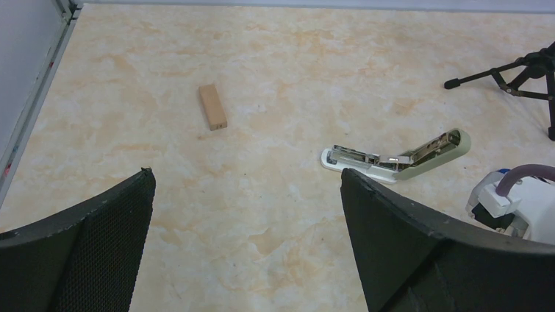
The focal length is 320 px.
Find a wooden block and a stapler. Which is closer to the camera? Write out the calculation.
Wooden block: pixel (216, 116), depth ≈ 46.1 cm
Stapler: pixel (387, 168), depth ≈ 41.2 cm
Comparison: 41.2 < 46.1
Closer to the camera: stapler
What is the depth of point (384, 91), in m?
0.522
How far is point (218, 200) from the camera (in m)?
0.406
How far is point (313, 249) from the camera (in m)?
0.377
